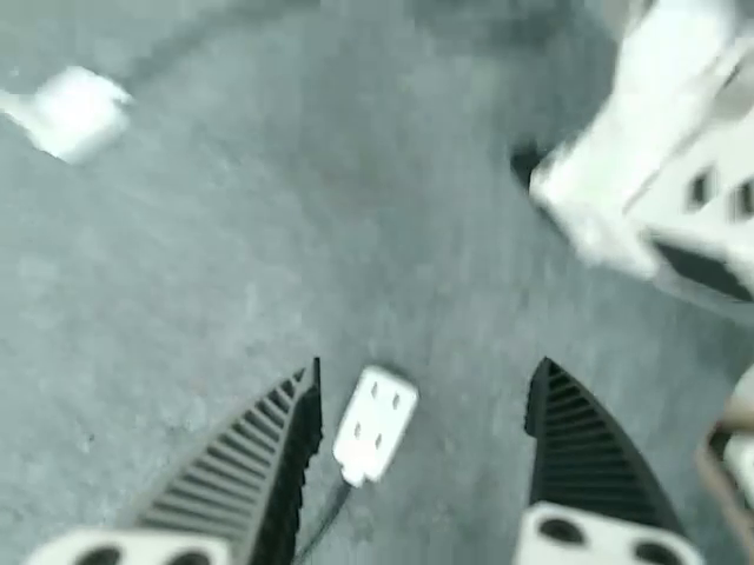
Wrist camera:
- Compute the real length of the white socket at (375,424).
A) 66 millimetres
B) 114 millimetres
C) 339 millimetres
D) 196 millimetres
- A
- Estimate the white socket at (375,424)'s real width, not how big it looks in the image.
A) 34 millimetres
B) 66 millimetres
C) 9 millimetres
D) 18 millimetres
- A
